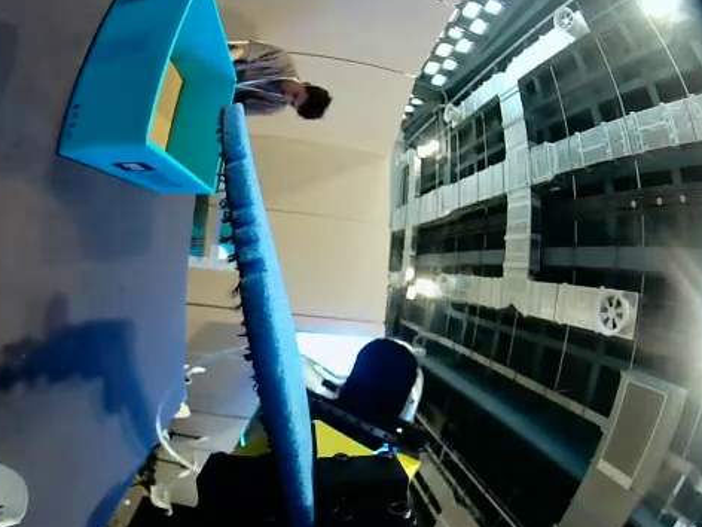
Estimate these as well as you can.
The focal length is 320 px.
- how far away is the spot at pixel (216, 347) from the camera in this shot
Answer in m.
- Around 2.05 m
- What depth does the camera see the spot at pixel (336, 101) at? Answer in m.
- Around 2.34 m
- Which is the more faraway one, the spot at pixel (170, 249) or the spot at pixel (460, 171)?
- The spot at pixel (460, 171)
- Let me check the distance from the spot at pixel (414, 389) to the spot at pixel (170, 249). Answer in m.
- Around 0.72 m
